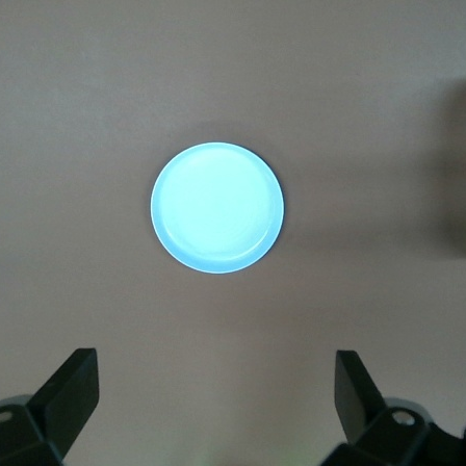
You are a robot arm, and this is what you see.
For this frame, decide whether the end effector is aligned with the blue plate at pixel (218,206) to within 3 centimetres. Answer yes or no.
No.
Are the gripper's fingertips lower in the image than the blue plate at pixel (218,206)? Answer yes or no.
Yes.
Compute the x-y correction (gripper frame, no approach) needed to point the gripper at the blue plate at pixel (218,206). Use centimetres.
Left 2.3 centimetres and up 4.6 centimetres.
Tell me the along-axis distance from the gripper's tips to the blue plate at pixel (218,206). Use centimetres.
Around 42.0 centimetres.
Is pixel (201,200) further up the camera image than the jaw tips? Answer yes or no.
Yes.
